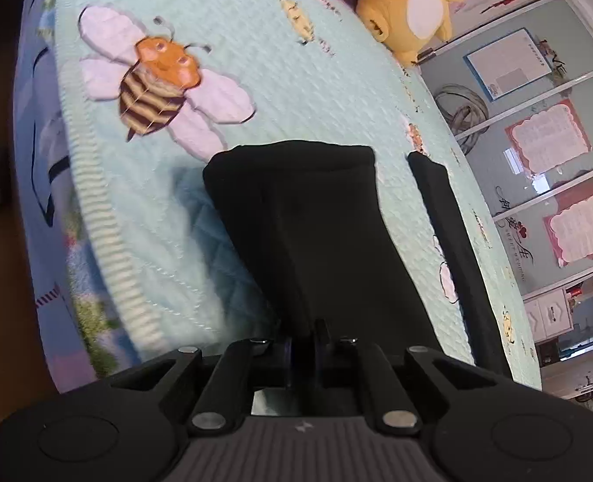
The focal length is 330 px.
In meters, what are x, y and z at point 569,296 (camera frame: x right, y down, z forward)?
(2.090, 0.412, 1.804)

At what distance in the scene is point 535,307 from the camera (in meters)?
1.984

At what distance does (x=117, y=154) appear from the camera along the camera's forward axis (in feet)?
0.456

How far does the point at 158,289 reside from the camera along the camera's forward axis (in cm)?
13.3

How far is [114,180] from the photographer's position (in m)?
0.134

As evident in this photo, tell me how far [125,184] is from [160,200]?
0.020 meters

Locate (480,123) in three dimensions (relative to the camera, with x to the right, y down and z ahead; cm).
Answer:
(133.4, -86.5, 198.2)

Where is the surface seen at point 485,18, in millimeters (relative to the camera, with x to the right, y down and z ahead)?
(1358, -1632, 1641)

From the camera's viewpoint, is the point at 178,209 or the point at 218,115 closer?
the point at 178,209

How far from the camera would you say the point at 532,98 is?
5.583 feet

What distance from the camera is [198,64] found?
20.9cm

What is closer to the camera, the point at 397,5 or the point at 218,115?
the point at 218,115

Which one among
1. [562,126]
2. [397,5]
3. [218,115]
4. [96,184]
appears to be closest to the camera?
[96,184]

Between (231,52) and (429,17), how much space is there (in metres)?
1.061

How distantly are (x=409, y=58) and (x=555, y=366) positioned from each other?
10.160 feet

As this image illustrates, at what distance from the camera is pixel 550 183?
1771 millimetres

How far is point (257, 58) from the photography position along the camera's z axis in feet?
0.903

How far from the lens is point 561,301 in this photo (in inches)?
72.62

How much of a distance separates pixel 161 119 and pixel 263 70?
0.149 meters

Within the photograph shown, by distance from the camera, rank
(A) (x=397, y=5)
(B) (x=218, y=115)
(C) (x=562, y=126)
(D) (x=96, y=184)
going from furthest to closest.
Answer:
(C) (x=562, y=126), (A) (x=397, y=5), (B) (x=218, y=115), (D) (x=96, y=184)

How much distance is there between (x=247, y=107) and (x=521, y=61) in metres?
2.503

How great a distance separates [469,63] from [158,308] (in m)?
2.593

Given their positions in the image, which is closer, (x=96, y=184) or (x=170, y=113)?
(x=96, y=184)
